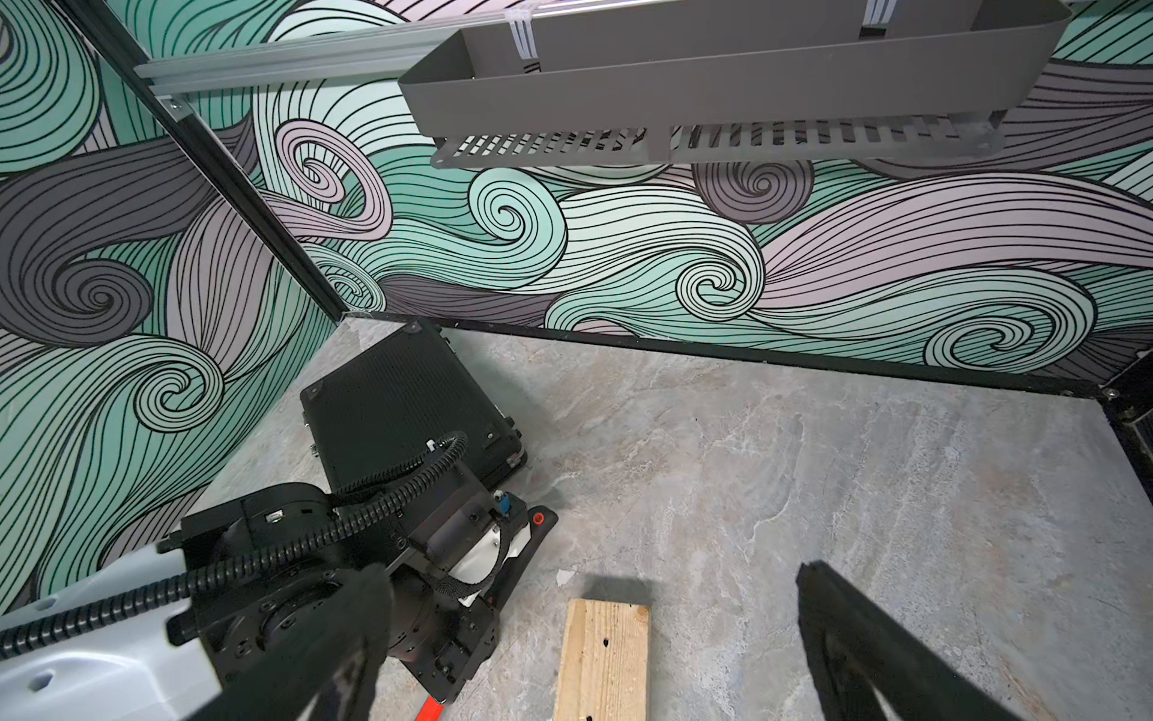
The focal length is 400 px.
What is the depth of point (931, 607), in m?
0.381
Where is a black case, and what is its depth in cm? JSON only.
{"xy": [402, 394], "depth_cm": 56.6}
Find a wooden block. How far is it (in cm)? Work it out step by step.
Position in the image: (602, 682)
Edges: (561, 659), (647, 662)
Apparent size = √((647 − 561)² + (662 − 659)²) = 86 px
True size ≈ 7.6 cm
Distance = focal length × true size / apparent size = 400 × 7.6 / 86 = 35.3 cm
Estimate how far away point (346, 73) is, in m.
0.444
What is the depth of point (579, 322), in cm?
67.9
